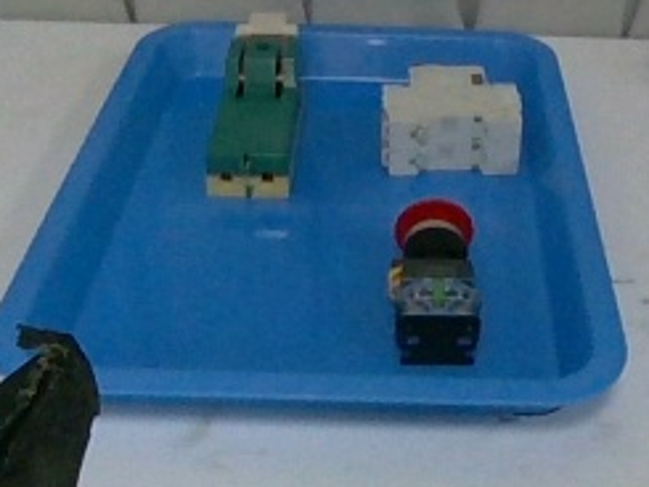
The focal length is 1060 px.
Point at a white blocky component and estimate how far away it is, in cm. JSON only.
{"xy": [451, 120], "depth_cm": 56.4}
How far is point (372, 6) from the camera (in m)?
0.717
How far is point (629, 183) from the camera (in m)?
0.591
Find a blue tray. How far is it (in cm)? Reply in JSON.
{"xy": [199, 297], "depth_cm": 48.9}
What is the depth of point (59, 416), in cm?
9.2
